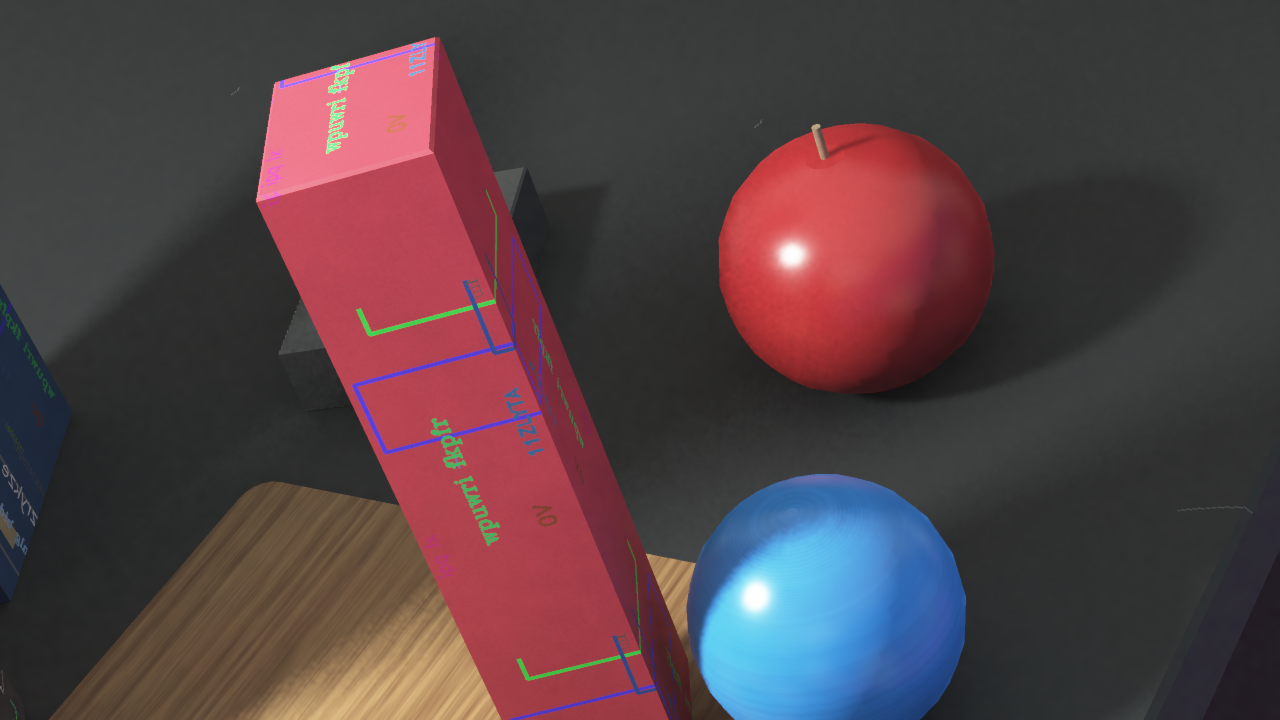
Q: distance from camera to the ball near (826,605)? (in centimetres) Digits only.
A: 55.6
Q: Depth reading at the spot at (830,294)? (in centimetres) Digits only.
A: 65.9
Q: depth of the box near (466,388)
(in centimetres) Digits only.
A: 52.4
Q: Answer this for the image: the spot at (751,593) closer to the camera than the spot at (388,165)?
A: no
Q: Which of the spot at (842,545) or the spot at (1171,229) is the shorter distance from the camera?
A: spot at (842,545)
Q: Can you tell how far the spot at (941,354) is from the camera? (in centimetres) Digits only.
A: 67.9
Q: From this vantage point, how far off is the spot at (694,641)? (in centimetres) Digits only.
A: 58.1
